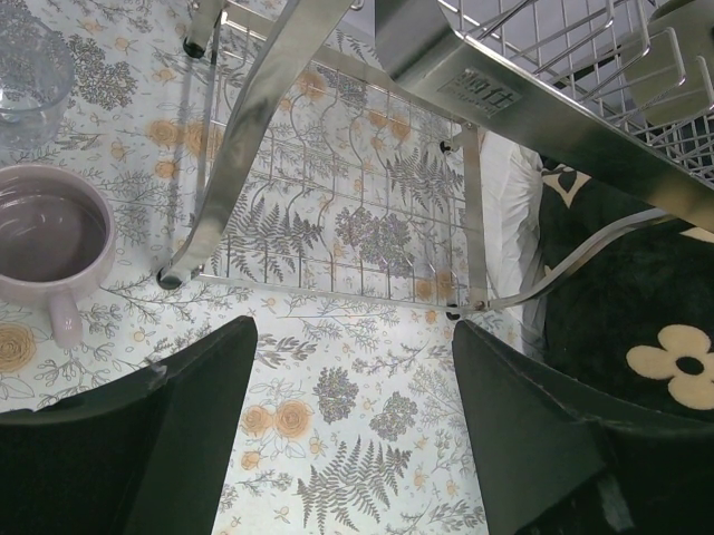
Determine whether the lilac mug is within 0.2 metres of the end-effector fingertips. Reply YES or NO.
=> NO
